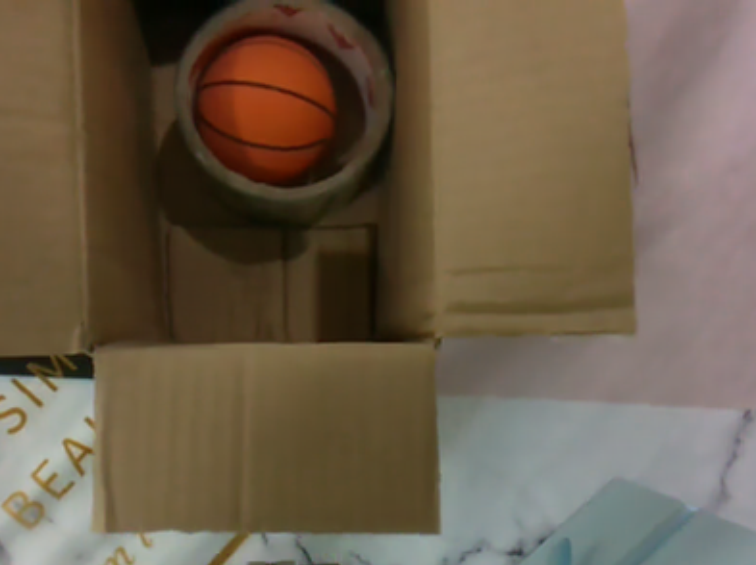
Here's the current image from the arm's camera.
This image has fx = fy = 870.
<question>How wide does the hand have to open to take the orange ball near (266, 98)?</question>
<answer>Something like 58 mm.</answer>
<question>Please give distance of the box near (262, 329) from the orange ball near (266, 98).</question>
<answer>I'd say 105 mm.</answer>
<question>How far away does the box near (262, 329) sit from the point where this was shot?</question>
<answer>Estimated at 397 mm.</answer>
